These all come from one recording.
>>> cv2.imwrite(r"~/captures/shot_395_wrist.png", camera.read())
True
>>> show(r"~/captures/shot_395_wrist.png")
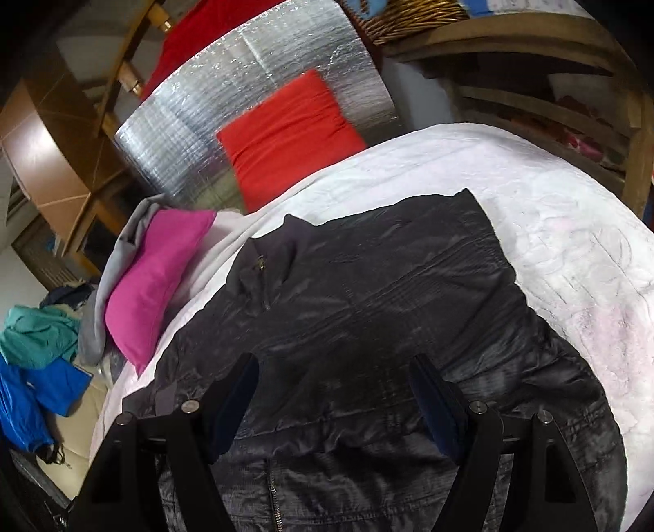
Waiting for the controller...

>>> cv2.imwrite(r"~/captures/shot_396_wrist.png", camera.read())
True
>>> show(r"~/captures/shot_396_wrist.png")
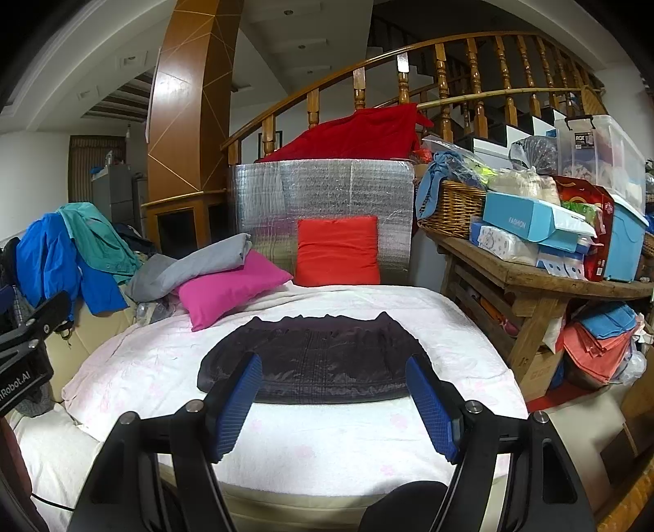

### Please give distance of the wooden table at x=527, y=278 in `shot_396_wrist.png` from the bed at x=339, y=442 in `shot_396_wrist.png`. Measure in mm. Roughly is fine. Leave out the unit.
598

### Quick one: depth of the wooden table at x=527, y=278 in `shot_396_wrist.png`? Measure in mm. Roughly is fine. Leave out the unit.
511

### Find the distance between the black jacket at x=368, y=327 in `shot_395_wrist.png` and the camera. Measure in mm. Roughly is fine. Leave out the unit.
205

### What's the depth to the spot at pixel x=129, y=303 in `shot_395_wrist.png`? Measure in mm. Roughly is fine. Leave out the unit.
398

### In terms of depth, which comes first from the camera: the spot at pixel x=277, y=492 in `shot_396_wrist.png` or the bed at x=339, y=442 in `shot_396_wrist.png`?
spot at pixel x=277, y=492 in `shot_396_wrist.png`

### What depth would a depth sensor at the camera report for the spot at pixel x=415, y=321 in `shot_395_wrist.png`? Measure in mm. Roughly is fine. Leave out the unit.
184

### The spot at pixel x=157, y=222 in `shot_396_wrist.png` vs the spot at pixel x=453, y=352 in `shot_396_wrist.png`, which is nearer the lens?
spot at pixel x=453, y=352 in `shot_396_wrist.png`

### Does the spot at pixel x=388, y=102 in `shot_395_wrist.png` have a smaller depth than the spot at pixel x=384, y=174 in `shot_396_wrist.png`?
yes

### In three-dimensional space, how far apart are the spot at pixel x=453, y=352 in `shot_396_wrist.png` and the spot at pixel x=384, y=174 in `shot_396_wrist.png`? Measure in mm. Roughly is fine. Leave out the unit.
932

